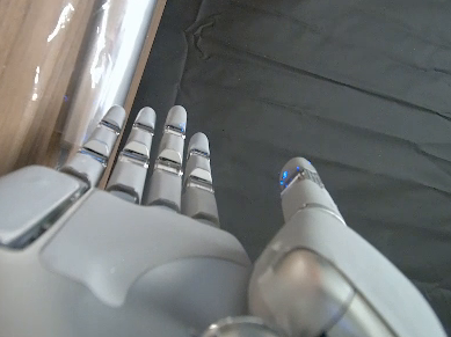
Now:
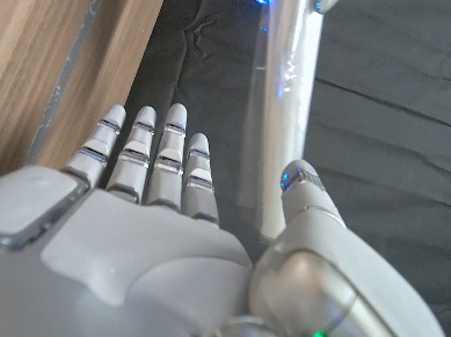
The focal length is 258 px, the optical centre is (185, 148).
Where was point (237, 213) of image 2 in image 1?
[238, 205]
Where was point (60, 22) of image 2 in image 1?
[83, 43]
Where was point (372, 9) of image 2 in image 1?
[364, 5]
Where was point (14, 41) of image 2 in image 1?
[51, 65]
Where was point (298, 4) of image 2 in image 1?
moved
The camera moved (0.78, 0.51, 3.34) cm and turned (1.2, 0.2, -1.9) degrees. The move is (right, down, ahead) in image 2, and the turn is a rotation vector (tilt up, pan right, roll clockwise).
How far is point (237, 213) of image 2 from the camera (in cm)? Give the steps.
Same point in image 1: (238, 205)
Lens distortion: small
Corrected for the turn = (238, 205) rotated by (-1.2, -0.2, 1.9) degrees = (235, 212)
Disparity in x = 235 − 237 = -2 px, too small to triangulate
Estimated depth ≈ 51.9 cm
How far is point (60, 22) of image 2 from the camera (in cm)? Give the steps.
Same point in image 1: (83, 43)
Lens distortion: small, but non-square pixels can throw off triangulation
Estimated depth ≈ 20.3 cm
